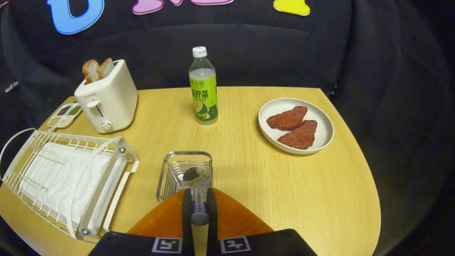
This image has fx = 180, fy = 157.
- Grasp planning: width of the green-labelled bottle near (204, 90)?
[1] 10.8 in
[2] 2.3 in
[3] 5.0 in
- 2
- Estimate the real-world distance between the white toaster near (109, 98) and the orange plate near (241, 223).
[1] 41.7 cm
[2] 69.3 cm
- 1
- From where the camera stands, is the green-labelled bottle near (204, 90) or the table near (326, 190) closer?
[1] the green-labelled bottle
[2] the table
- 2
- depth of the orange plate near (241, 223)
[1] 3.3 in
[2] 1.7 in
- 1
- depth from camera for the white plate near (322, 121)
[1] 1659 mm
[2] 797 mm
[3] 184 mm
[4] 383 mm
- 4
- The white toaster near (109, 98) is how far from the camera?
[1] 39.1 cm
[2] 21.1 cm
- 1
